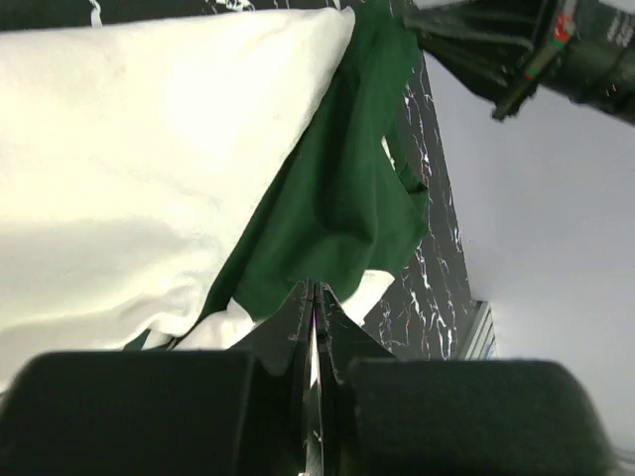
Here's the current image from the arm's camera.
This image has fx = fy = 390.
ok so the spot at (411, 279) and the spot at (185, 337), which one is further away from the camera in this shot
Answer: the spot at (411, 279)
Please report the distance between the lens and the spot at (239, 85).
Answer: ~223 millimetres
does the spot at (42, 301) sit closer to the lens than the spot at (149, 180) does
Answer: yes
distance camera the spot at (13, 299)
Answer: ~140 millimetres
